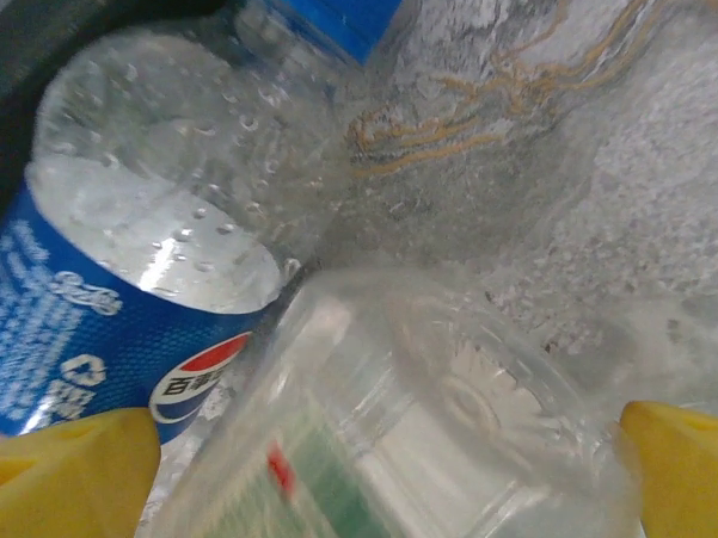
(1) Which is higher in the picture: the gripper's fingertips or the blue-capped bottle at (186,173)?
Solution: In the picture, the blue-capped bottle at (186,173) appears higher than the gripper's fingertips.
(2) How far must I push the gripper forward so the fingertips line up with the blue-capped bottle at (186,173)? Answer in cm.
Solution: 1.2 cm more.
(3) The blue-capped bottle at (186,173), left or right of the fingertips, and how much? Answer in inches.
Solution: It's 1.4 in to the left.
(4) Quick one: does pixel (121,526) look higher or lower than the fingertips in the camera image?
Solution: Pixel (121,526) is lower in the camera image.
